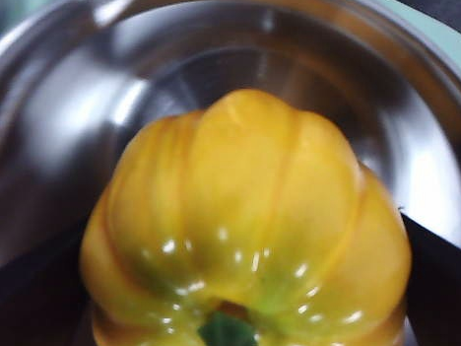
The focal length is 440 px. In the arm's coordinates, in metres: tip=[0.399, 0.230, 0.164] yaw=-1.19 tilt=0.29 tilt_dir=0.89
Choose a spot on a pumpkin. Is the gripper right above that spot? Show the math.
Pumpkin: pixel (245, 225)
Spot straight below the gripper: (247, 226)
Gap right in the image ≈ 0.005 m
Gap up in the image ≈ 0.017 m
Image right, in the arm's axes = (cos(yaw), sin(yaw)) = (cos(-1.19), sin(-1.19)) = (0.372, -0.928)
Image up, in the arm's axes = (-sin(yaw), cos(yaw)) = (0.928, 0.372)
Move = gap right * image right + gap up * image up = 0.005 * (0.372, -0.928) + 0.017 * (0.928, 0.372) = (0.018, 0.002) m
New position = tip + move = (0.399, 0.230) + (0.018, 0.002) = (0.417, 0.232) m
Distance to move = sqrt(0.018^2 + 0.002^2) = 0.018 m
Lined up (within 0.02 m)? 0.018 < 0.02, so yes
